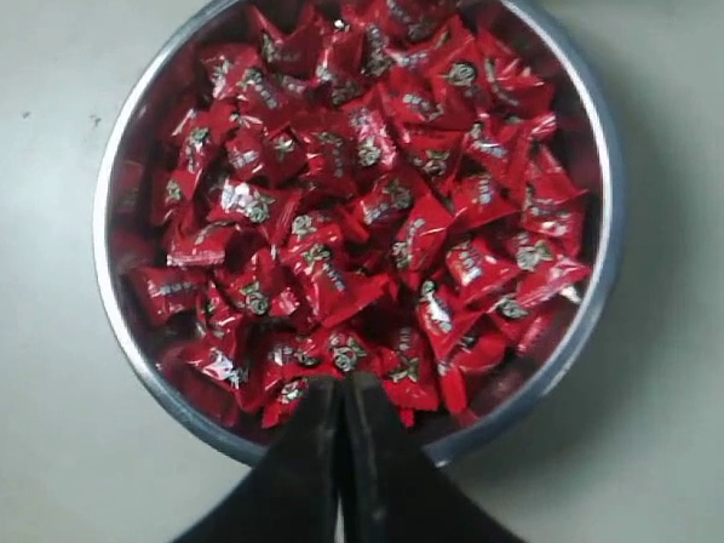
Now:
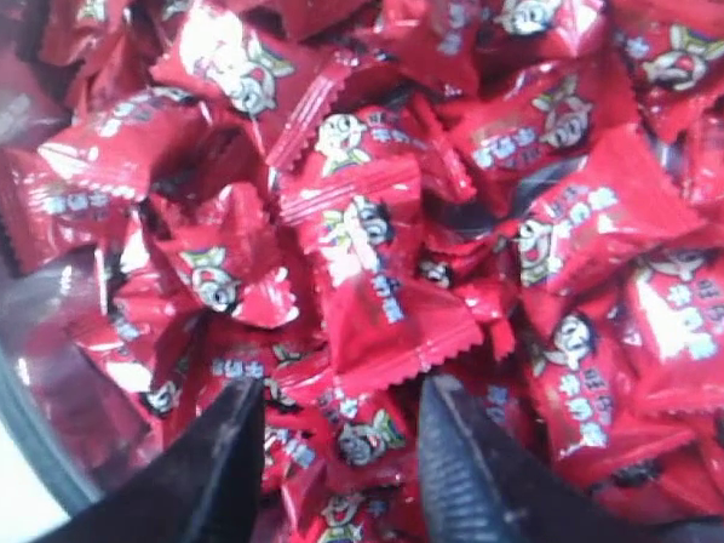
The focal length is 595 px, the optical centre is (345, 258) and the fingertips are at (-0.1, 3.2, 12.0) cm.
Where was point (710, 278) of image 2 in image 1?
[473, 245]
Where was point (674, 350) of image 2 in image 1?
[467, 278]
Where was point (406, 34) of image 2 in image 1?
[320, 174]
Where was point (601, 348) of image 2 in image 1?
[440, 289]
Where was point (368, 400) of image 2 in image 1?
[341, 333]
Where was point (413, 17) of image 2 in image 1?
[320, 166]
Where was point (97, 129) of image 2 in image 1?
[192, 242]
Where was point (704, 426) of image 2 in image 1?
[487, 306]
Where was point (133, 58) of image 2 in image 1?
[196, 214]
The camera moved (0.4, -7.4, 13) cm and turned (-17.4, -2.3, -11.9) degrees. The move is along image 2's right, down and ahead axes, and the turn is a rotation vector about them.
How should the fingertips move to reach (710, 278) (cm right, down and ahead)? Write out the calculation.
Match in image 1: (473, 245)
Lens distortion: small
Corrected for the turn = (473, 245) rotated by (17.4, 2.3, 11.9) degrees = (524, 89)
Shift in y = 89 - 278 = -189 px
Pixels from centre = 89 - 258 = -169 px
Depth = (focal length · move down - pixels from centre · move ahead) / shift = (595 · (-7.4) - (-169) · 13) / (-189) = (-4403 - (-2197)) / (-189) = -2206 / (-189) = 11.7 cm
Right of the camera = (x - centre x) · depth / focal length = (710 - 345) · 11.7 / 595 = 7.2 cm
Down from the camera = (y - centre y) · depth / focal length = (278 - 258) · 11.7 / 595 = 0.4 cm
From the fingertips = (right, down, depth) - fingertips = (7.2, 0.4, 11.7) - (-0.1, 3.2, 12.0) = (7.3, -2.8, -0.3) cm
Between the fingers? no
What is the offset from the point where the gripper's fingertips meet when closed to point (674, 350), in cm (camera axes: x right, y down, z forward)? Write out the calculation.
Match in image 1: (467, 278)
Lens distortion: small
Corrected for the turn = (467, 278) rotated by (17.4, 2.3, 11.9) degrees = (508, 123)
Shift in y = 123 - 350 = -227 px
Pixels from centre = 123 - 258 = -135 px
Depth = (focal length · move down - pixels from centre · move ahead) / shift = (595 · (-7.4) - (-135) · 13) / (-227) = (-4403 - (-1755)) / (-227) = -2648 / (-227) = 11.7 cm
Right of the camera = (x - centre x) · depth / focal length = (674 - 345) · 11.7 / 595 = 6.5 cm
Down from the camera = (y - centre y) · depth / focal length = (350 - 258) · 11.7 / 595 = 1.8 cm
From the fingertips = (right, down, depth) - fingertips = (6.5, 1.8, 11.7) - (-0.1, 3.2, 12.0) = (6.6, -1.4, -0.3) cm
Between the fingers? no
